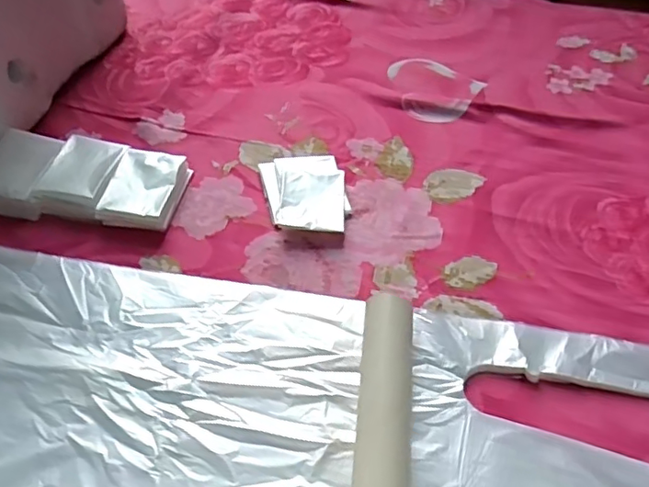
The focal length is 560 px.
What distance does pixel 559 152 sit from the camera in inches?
23.62

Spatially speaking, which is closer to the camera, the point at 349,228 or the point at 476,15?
the point at 349,228

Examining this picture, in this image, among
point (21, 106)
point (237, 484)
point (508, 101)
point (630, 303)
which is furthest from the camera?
point (508, 101)

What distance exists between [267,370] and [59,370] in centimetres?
16.6

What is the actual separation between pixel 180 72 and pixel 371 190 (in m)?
0.294

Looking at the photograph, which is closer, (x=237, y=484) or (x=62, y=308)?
(x=237, y=484)

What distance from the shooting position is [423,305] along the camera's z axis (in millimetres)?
492

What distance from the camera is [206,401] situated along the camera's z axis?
434mm

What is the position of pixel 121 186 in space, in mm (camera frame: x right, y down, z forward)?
(-198, -55, 546)

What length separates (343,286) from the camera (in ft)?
1.667

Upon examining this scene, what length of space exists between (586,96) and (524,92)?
72 mm

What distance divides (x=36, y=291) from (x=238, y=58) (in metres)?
0.389

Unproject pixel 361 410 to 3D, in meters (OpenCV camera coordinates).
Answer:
(0.027, 0.121, 0.405)

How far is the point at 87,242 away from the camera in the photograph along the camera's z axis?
0.538 metres

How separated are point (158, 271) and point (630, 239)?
1.468 ft

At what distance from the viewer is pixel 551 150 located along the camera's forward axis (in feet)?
1.976

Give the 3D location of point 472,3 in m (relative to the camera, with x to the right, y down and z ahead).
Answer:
(0.210, -0.342, 0.796)

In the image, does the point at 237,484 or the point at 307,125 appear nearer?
the point at 237,484

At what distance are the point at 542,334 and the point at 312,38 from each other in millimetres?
494

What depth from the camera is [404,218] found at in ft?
1.819

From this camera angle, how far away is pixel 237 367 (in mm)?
452

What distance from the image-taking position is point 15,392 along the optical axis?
435mm

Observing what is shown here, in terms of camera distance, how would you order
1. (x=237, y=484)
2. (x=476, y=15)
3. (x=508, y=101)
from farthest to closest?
(x=476, y=15) → (x=508, y=101) → (x=237, y=484)
